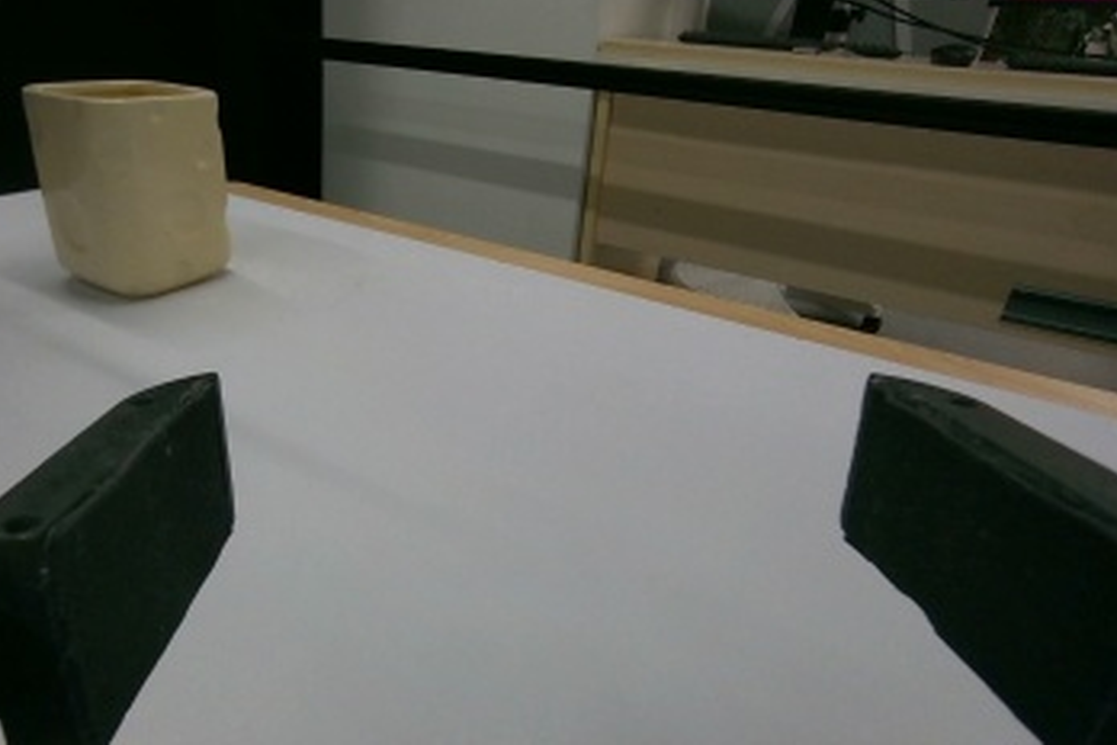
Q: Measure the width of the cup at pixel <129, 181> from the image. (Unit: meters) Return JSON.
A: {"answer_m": 0.098}
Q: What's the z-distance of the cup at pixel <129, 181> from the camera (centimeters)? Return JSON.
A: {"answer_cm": 36.8}
